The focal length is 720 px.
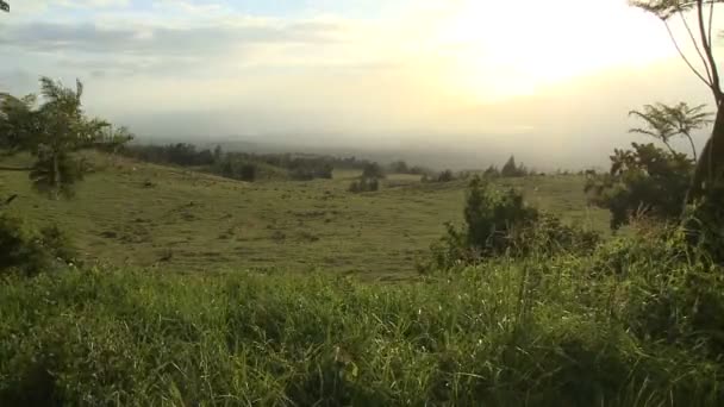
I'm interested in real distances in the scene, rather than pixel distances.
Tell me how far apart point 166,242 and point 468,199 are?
468 inches

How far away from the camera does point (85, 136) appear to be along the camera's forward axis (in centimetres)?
1122

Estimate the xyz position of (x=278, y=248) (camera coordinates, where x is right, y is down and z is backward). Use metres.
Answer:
(-2.56, 1.36, -21.92)

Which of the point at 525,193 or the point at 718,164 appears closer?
the point at 718,164

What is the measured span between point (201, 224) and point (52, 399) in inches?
951

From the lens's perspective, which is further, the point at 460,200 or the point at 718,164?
the point at 460,200

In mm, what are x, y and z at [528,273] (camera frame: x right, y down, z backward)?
(1126, 472, -4883)

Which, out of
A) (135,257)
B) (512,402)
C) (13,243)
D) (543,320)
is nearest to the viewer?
(512,402)

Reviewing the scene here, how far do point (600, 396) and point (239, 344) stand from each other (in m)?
2.03

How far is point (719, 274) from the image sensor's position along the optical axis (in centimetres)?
477

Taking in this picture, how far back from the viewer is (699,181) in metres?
8.45

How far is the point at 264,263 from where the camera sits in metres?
18.7

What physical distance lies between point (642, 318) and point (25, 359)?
360 cm

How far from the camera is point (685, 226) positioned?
19.7ft

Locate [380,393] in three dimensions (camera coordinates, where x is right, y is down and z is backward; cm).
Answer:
(9, 96, -363)

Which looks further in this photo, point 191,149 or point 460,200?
point 191,149

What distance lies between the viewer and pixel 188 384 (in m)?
3.70

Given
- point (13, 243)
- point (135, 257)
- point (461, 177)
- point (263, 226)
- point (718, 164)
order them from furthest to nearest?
point (461, 177)
point (263, 226)
point (135, 257)
point (13, 243)
point (718, 164)

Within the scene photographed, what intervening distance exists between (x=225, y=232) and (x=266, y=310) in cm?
2126

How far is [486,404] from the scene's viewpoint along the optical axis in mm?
3598

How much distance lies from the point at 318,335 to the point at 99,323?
135 centimetres

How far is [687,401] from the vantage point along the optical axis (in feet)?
12.2

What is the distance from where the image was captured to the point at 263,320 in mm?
4637
